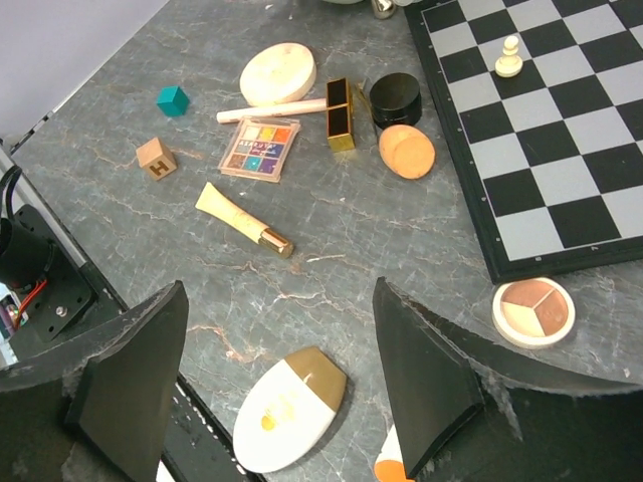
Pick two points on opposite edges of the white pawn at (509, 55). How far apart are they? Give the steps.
Physical span: about 3.2 cm
Edge pixels: (509, 36), (509, 76)
Span in pixels = 76 - 36 = 40 px
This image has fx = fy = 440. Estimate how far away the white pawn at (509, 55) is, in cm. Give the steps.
Distance = focal length * physical span / span in pixels = 440 * 3.2 / 40 = 35.2 cm
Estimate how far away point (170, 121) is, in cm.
53.4
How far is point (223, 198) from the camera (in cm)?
43.2
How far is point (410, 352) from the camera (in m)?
0.105
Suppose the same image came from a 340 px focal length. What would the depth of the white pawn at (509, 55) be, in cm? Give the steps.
Distance = focal length * physical span / span in pixels = 340 * 3.2 / 40 = 27.2 cm
